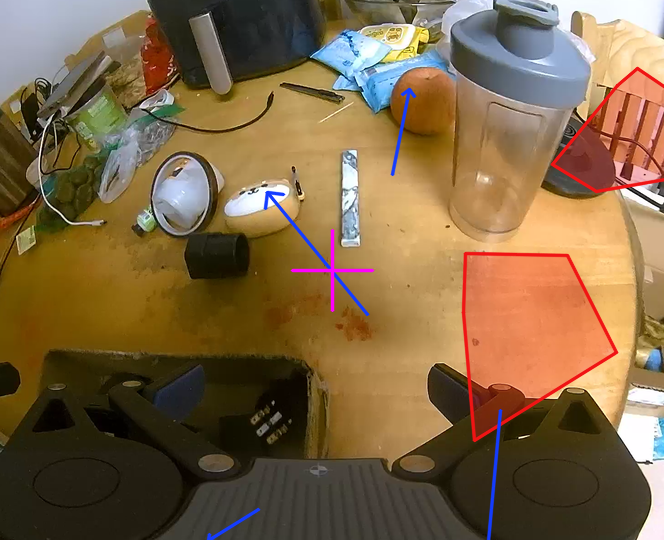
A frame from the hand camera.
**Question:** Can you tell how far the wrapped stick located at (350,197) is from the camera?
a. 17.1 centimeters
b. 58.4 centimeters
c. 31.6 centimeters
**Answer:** c

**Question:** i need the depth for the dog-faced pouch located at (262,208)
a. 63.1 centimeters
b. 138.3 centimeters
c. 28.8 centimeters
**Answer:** c

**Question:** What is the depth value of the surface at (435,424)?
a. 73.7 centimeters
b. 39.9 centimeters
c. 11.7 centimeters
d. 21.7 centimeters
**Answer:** d

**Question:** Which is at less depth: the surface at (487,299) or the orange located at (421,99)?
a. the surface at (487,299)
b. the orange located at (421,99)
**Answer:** a

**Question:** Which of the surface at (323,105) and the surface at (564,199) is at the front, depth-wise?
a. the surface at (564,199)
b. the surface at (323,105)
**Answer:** a

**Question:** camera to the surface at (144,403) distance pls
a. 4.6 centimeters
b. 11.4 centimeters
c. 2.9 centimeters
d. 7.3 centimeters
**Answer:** d

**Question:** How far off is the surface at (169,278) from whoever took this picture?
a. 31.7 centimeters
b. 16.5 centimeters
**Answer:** a

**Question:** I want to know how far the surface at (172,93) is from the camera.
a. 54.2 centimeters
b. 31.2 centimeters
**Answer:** a

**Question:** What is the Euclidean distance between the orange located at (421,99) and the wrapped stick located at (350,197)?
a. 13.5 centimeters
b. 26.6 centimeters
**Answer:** a

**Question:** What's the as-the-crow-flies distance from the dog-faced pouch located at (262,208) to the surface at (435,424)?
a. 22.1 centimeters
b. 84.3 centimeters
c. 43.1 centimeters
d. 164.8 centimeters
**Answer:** a

